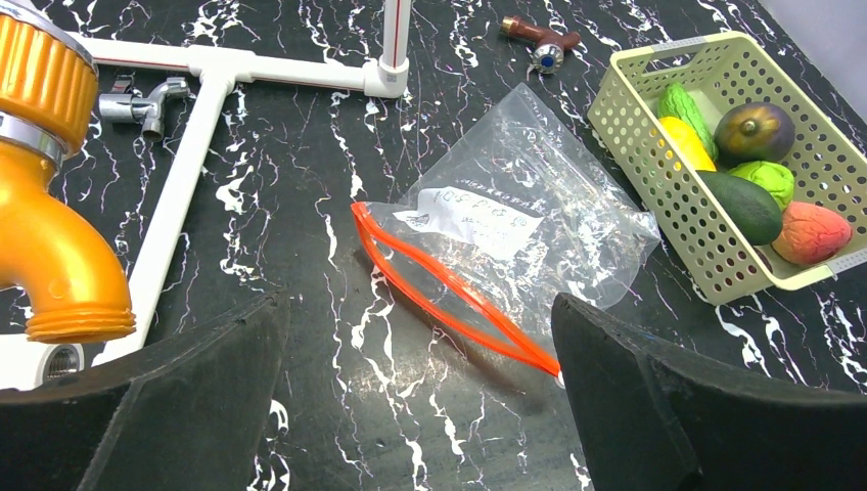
the depth move for the bag near [515, 227] to reach the orange tap near [58, 260], relative to the camera, is closer
Which way the avocado near [750, 207] moves to reach the bag near [515, 227], left or right in the image: left.
The translation of the orange tap near [58, 260] that puts it where the avocado near [750, 207] is, in camera coordinates, is 38.2 centimeters right, 4.2 centimeters up and 30.5 centimeters forward.
